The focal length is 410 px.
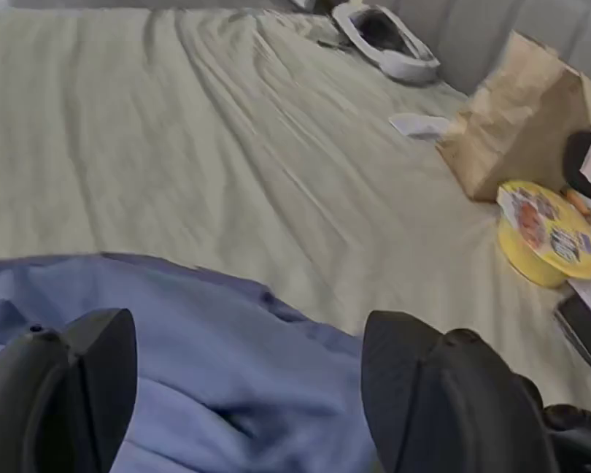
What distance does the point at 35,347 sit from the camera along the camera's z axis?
74mm

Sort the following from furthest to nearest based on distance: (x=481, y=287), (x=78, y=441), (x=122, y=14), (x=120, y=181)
(x=122, y=14)
(x=481, y=287)
(x=120, y=181)
(x=78, y=441)

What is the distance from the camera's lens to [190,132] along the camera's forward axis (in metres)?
0.509

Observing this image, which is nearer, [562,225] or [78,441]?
[78,441]

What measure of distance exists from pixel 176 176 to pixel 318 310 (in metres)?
0.213

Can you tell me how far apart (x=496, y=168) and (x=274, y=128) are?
1.053ft

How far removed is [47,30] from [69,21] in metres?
0.063

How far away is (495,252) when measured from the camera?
0.535m

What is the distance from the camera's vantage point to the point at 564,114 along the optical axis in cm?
47.5

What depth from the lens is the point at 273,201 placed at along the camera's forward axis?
0.471 m

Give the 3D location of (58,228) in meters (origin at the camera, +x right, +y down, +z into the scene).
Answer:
(-0.217, 0.002, 0.344)

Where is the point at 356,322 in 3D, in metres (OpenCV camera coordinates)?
(0.058, 0.082, 0.391)

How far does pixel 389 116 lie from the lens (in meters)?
0.719

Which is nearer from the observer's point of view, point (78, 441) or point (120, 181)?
point (78, 441)

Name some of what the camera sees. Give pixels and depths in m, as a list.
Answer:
- crumpled blue shirt (198, 391): 0.255 m

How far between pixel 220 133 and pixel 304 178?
0.126 m

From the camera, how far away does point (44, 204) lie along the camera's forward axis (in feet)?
1.165

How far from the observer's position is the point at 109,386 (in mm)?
92
